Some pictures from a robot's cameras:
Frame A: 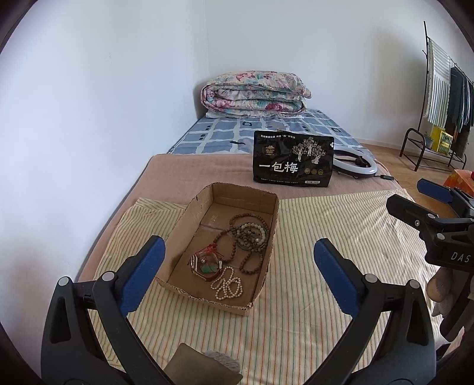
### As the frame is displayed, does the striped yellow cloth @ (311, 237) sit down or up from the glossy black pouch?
Down

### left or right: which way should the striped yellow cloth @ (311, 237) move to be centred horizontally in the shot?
Left

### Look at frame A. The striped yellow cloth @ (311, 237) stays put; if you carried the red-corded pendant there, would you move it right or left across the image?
Right

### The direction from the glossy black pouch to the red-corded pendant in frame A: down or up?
Down

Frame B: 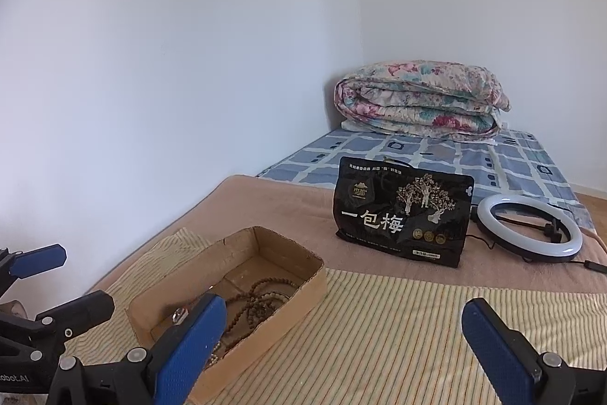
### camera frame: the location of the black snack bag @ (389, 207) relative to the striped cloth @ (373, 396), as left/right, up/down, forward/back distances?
4.4 cm to the right, 21.1 cm up and 20.7 cm forward

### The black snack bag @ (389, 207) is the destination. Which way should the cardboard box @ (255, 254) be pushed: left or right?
Right

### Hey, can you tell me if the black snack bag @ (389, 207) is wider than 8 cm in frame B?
Yes

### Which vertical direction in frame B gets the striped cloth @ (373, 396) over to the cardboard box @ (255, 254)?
Up

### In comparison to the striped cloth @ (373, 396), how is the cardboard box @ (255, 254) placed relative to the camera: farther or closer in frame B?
Farther

